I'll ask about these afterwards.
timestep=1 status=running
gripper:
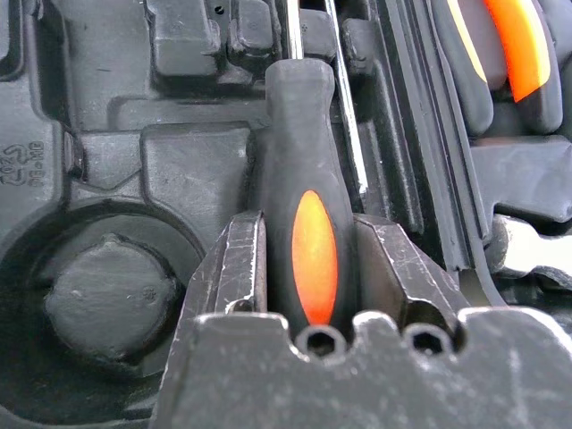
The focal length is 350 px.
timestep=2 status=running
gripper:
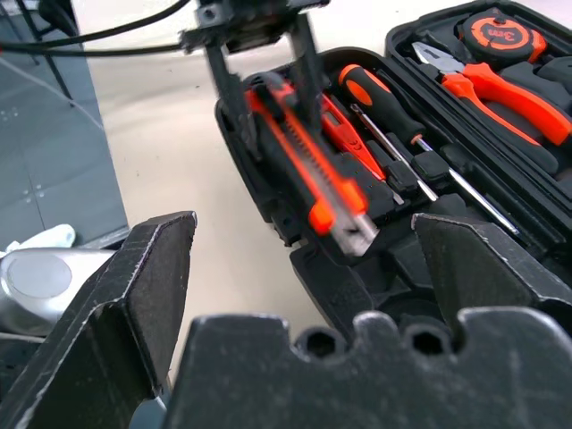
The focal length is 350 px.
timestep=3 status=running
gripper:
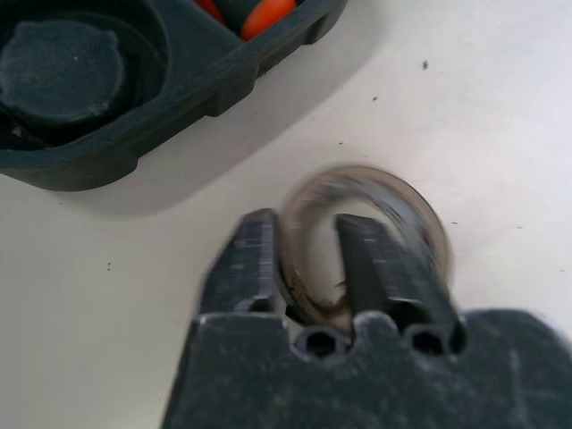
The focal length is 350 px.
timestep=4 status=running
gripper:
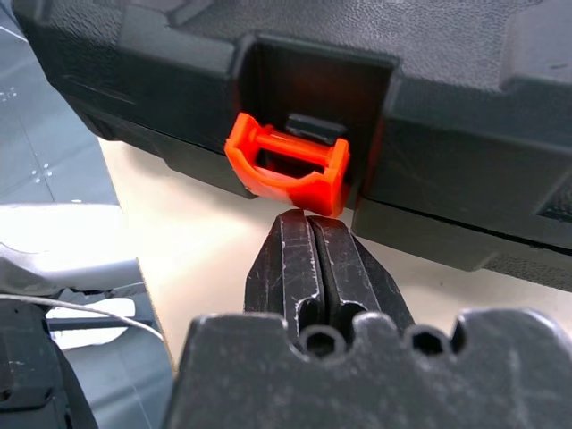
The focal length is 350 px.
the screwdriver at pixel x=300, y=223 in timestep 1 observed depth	3 inches
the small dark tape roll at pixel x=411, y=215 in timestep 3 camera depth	5 inches
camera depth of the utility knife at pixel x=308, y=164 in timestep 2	8 inches
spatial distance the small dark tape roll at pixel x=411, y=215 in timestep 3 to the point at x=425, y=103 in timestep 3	2 inches
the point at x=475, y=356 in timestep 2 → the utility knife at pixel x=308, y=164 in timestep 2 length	6 inches
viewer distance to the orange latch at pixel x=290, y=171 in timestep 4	3 inches
